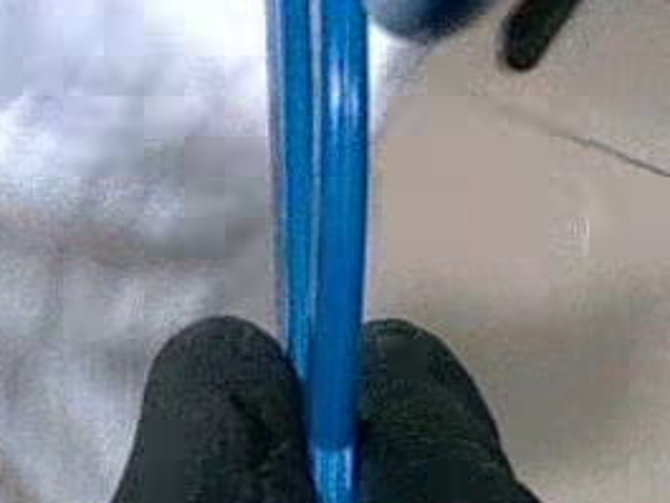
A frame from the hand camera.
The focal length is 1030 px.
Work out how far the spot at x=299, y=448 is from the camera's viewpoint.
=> roughly 7.2 centimetres
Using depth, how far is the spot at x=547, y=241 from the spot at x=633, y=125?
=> roughly 12.6 centimetres
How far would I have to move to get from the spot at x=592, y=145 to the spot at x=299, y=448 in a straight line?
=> roughly 85.2 centimetres
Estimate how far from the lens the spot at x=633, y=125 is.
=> roughly 89.1 centimetres
